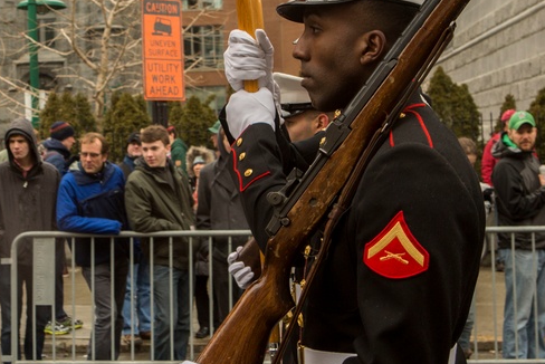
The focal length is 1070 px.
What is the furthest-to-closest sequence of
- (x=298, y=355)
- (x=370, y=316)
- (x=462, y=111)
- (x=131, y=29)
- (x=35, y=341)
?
(x=131, y=29)
(x=462, y=111)
(x=35, y=341)
(x=298, y=355)
(x=370, y=316)

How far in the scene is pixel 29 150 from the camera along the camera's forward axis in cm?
827

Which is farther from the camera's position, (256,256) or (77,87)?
(77,87)

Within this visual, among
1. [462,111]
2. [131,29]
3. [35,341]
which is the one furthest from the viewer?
[131,29]

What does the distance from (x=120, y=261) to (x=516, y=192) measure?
3.04m

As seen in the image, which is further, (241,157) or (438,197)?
(241,157)

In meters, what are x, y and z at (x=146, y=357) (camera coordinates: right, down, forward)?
(-1.03, 1.45, 8.83)

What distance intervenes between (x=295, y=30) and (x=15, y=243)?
50353 mm

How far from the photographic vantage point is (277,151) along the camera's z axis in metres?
2.54

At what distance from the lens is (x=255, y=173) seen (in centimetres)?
243

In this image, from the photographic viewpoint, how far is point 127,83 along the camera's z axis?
27.0 meters

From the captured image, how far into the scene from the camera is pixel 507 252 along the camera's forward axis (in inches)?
321

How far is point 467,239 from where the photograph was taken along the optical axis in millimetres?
1999

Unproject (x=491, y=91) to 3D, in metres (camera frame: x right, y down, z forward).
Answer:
(3.98, -1.67, 19.98)

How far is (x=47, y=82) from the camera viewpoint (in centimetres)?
2724

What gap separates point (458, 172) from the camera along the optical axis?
6.76ft

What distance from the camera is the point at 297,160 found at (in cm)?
270

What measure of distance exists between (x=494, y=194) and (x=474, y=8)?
13728 mm

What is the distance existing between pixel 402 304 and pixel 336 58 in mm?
593

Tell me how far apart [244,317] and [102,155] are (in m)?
6.24

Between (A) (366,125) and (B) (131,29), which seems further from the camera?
(B) (131,29)

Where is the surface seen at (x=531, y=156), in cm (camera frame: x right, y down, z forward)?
(196, -20, 842)

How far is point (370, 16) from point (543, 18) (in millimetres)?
13862
